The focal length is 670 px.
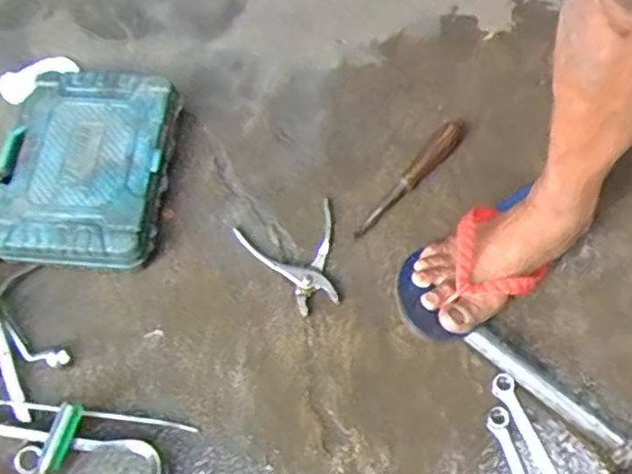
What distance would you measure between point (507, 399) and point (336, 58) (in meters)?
0.473

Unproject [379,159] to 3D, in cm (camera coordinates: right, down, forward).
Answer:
(7.7, -9.3, 80.8)

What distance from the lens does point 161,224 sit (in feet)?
2.522

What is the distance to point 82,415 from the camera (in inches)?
25.90

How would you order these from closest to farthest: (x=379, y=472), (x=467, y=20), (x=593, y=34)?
(x=593, y=34) → (x=379, y=472) → (x=467, y=20)

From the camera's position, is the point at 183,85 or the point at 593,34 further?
the point at 183,85

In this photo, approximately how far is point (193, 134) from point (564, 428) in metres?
0.524

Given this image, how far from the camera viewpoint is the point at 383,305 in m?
0.744

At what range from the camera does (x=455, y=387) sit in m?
0.698

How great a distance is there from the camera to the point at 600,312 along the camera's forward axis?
2.408 feet

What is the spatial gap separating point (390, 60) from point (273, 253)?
31.4 centimetres

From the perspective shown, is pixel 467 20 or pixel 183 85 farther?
pixel 467 20

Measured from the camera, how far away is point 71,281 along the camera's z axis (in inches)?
29.47

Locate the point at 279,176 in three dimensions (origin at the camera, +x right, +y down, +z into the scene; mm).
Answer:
(-44, -71, 799)

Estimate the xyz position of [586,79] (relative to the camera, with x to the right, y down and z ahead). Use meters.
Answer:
(0.196, -0.114, 0.488)

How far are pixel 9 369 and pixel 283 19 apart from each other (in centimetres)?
55.8

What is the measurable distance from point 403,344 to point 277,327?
0.137 meters

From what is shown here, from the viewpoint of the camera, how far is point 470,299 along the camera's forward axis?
0.677 meters

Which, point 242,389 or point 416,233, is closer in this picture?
point 242,389

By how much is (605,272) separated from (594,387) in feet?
0.452

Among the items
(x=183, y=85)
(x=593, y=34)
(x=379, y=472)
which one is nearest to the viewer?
(x=593, y=34)

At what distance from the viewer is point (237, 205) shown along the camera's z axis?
0.784 meters

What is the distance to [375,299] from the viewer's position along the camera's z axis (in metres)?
0.746
